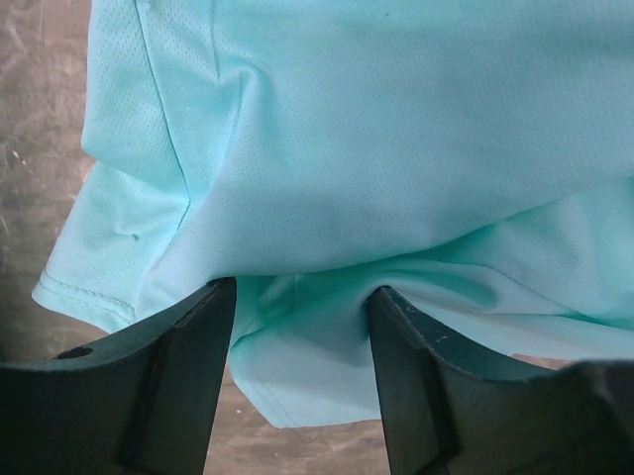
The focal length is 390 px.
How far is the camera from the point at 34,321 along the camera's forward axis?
0.214 metres

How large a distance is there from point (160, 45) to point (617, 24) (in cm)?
13.6

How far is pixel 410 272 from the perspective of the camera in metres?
0.147

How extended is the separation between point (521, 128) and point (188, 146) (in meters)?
0.112

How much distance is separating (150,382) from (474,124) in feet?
0.382

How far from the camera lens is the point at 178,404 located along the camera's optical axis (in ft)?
0.300

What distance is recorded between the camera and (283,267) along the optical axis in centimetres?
14.0

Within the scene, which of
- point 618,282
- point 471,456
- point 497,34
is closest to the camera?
point 471,456

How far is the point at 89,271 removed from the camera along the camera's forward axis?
0.541ft

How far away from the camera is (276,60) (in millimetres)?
122

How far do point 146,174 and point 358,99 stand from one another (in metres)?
0.084

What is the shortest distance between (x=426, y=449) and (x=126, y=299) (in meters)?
0.139

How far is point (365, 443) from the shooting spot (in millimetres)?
249

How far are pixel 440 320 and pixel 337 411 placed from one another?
6.9 cm

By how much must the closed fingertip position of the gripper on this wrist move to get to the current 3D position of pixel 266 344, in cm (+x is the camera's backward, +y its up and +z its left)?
(-1.4, -2.7, 1.5)

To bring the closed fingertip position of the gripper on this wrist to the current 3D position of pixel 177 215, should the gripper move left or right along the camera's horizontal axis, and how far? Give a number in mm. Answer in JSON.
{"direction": "left", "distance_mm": 48}

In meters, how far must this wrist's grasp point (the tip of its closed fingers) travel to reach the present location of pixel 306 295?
0.010

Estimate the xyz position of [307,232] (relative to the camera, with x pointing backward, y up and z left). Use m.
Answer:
(-0.133, 0.003, 0.003)

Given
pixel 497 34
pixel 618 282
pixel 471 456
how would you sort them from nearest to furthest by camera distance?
pixel 471 456, pixel 497 34, pixel 618 282

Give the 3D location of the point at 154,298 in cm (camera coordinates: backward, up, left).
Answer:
(-15.5, -2.3, 6.5)

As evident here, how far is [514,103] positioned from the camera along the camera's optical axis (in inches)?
4.77

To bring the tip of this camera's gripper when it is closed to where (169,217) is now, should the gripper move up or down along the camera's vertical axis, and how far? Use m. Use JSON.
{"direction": "up", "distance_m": 0.027}

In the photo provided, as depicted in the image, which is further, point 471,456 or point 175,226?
point 175,226

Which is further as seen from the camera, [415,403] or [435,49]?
[435,49]

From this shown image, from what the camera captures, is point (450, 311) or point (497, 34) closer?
point (497, 34)

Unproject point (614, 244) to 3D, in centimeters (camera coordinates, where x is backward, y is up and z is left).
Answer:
(-14.2, -0.2, -11.1)

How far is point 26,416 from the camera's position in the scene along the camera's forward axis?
48mm
